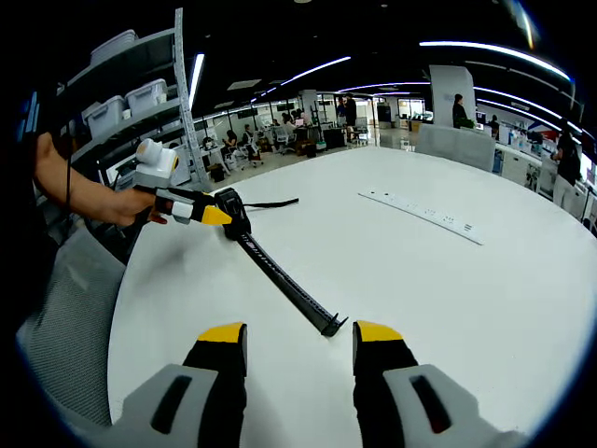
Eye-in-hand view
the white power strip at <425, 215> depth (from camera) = 319mm
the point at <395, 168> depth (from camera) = 584mm
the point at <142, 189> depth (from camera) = 233mm
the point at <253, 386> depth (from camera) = 132mm
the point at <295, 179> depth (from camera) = 603mm
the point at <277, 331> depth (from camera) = 183mm
